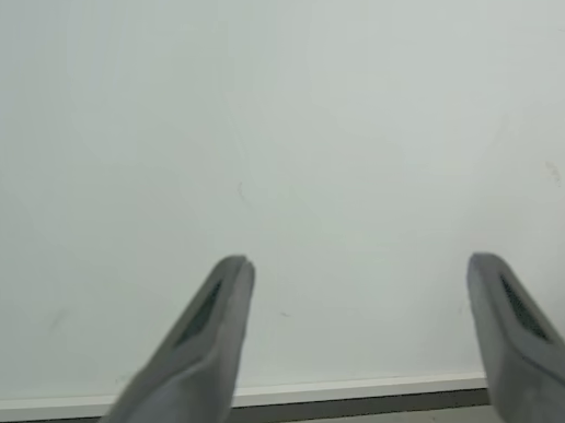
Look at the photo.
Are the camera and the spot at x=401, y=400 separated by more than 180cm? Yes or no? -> No
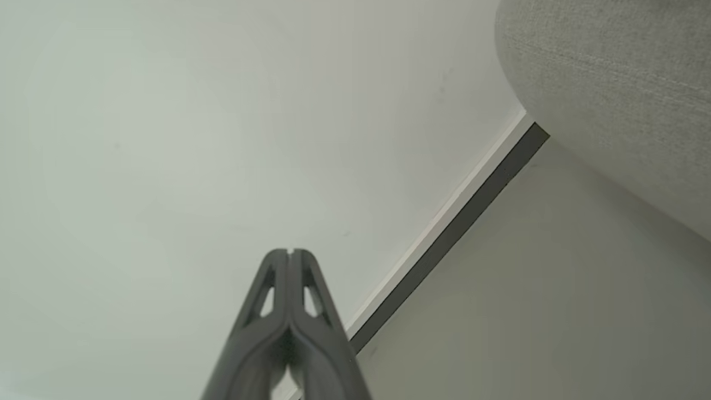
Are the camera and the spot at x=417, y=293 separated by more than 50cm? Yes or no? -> Yes
